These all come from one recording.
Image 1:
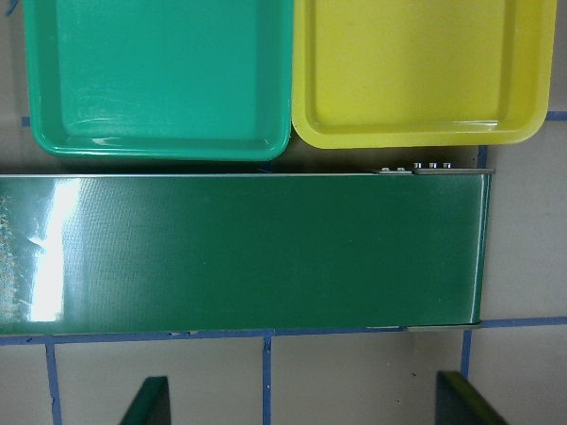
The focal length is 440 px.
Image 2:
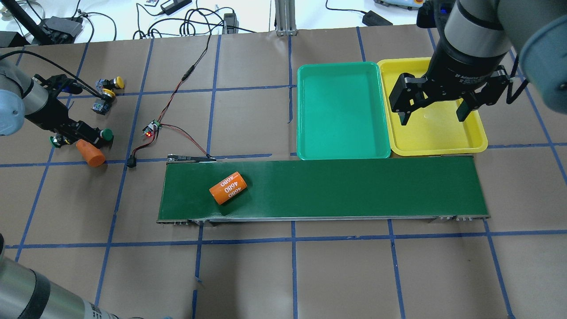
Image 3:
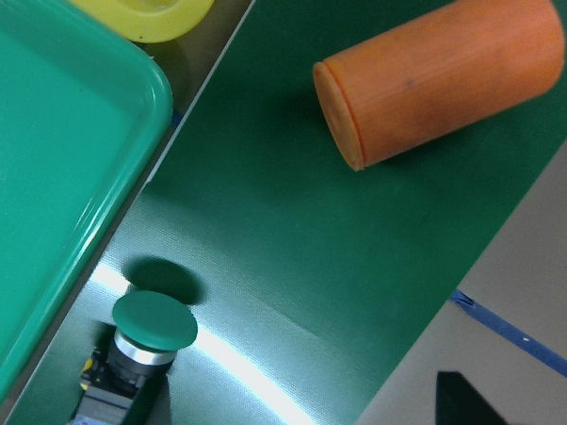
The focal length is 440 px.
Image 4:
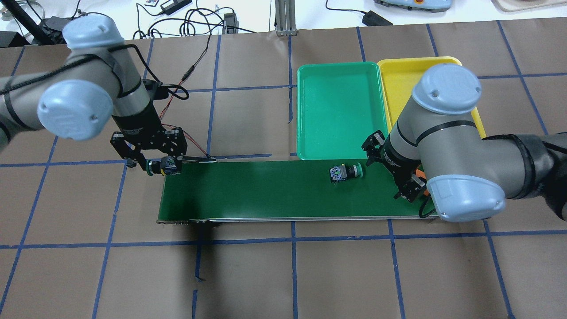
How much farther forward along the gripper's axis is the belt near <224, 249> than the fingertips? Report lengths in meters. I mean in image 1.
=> Approx. 0.251m.
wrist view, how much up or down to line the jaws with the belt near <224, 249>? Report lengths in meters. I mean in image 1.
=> 0.009m up.
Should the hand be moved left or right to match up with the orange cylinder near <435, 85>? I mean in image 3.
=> Right.
